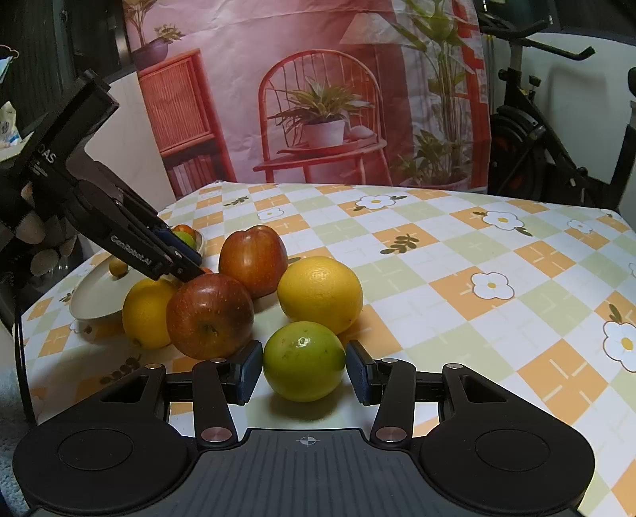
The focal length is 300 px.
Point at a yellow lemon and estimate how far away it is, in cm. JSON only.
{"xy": [320, 292], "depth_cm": 18.5}
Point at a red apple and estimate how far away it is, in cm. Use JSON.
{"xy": [210, 314], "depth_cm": 18.4}
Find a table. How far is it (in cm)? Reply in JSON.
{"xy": [457, 255], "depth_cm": 26.3}
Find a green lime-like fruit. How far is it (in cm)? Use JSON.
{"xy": [304, 360], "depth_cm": 13.2}
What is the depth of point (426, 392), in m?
0.08
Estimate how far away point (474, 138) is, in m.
0.95
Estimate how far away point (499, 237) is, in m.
0.27
